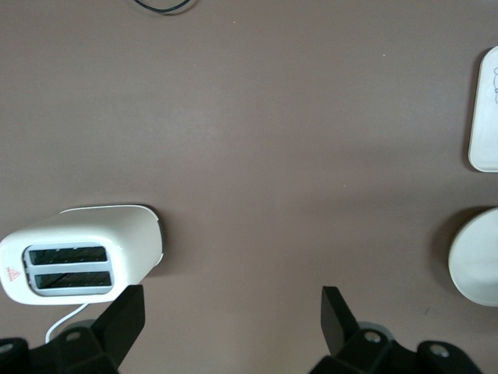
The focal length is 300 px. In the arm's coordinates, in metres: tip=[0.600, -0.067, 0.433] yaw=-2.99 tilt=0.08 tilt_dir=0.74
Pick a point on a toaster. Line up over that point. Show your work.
Toaster: at (86, 252)
Where the gripper would land: (260, 193)
Error right in the image ≈ -0.296 m
Error up in the image ≈ -0.083 m
Image right, in the arm's axes = (cos(yaw), sin(yaw)) = (cos(-2.99), sin(-2.99)) = (-0.989, -0.151)
Image up, in the arm's axes = (-sin(yaw), cos(yaw)) = (0.151, -0.989)
Move = error right * image right + error up * image up = -0.296 * (-0.989, -0.151) + (-0.083) * (0.151, -0.989) = (0.280, 0.127) m
New position = tip + move = (0.600, -0.067) + (0.280, 0.127) = (0.880, 0.060) m
Distance to move = sqrt(0.280^2 + 0.127^2) = 0.307 m
Lined up before moving (within 0.02 m)? 0.307 >= 0.02, so no
